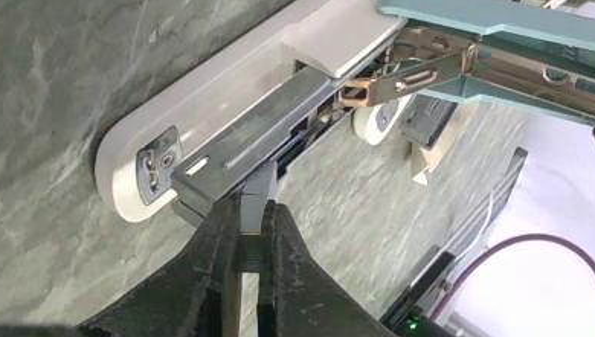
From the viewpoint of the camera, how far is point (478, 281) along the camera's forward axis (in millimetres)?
873

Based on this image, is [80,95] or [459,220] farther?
[459,220]

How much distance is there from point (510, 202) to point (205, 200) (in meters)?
0.703

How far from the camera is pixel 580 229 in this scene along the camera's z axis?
75.4 cm

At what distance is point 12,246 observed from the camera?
0.485ft

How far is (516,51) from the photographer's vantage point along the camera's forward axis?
18.8 centimetres

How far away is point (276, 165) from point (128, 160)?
0.036m

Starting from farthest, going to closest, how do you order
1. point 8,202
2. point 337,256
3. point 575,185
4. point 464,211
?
1. point 575,185
2. point 464,211
3. point 337,256
4. point 8,202

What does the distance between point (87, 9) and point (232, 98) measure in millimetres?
50

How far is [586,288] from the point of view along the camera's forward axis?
0.786 meters

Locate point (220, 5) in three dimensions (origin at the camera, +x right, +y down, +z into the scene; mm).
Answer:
(-20, -42, 165)

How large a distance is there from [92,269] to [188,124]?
0.050m

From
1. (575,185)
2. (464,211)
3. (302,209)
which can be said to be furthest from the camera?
(575,185)

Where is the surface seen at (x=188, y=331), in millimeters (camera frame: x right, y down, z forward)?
(-13, 19, 78)

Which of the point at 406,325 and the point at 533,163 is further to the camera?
the point at 533,163

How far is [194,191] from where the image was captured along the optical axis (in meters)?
0.150

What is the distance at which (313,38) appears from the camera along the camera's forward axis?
182 mm

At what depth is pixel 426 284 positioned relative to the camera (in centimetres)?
59.5

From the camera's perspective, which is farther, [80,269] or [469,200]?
[469,200]

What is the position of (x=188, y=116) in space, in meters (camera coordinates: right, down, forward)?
(-0.027, -0.013, 0.162)

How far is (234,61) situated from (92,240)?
59 millimetres

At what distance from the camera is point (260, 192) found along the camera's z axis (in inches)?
6.10

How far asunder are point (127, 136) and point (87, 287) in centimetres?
5.3
